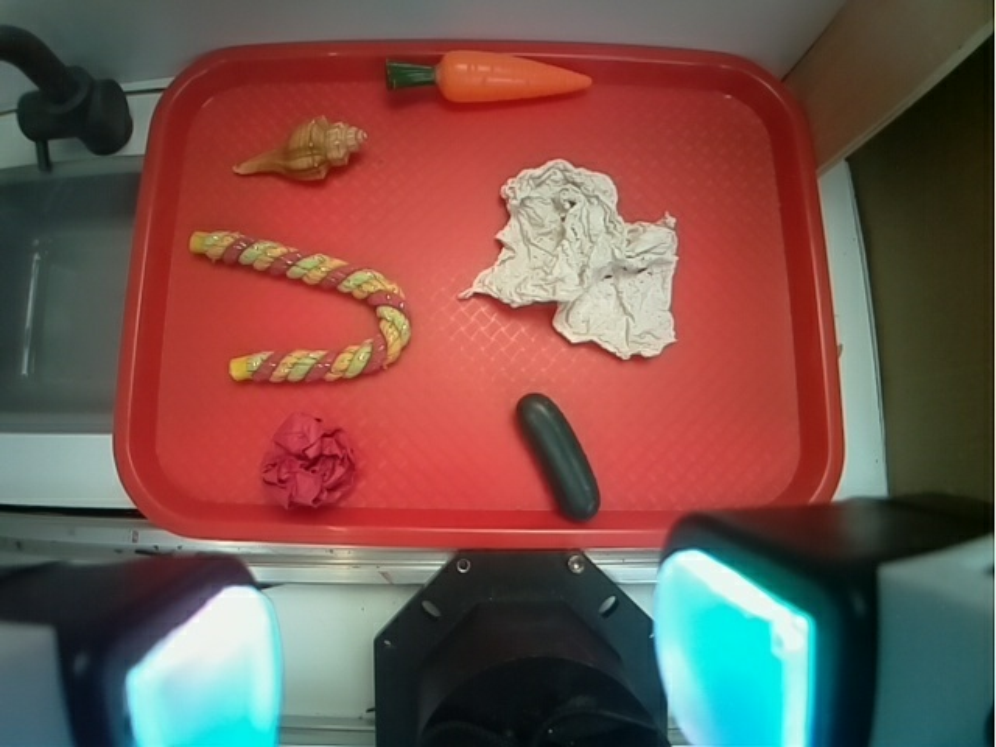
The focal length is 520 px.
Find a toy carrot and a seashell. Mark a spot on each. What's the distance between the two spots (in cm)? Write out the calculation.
Toy carrot: pixel (490, 77), depth: about 29.8 cm
Seashell: pixel (304, 151), depth: about 28.7 cm
Offset in the image plane: about 11.8 cm
Depth offset = 29.8 - 28.7 = 1.1 cm
Total distance = sqrt(offset in the image plane^2 + depth offset^2) = sqrt(11.8^2 + 1.1^2) = 11.9 cm
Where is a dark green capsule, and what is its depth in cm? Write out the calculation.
Position in the image: (559, 453)
Opposite edges: (529, 395), (590, 518)
Apparent size = sqrt((590 - 529)^2 + (518 - 395)^2) = 137 px
Real size: about 7.3 cm
Depth = focal length * real size / apparent size = 520 * 7.3 / 137 = 27.7 cm
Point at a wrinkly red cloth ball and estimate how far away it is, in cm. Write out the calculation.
Position in the image: (310, 462)
Opposite edges: (263, 461), (355, 461)
Apparent size = 355 - 263 = 92 px
Real size: about 4.7 cm
Depth = focal length * real size / apparent size = 520 * 4.7 / 92 = 26.6 cm
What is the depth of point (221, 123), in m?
0.307
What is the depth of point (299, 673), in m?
0.278
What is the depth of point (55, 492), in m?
0.287
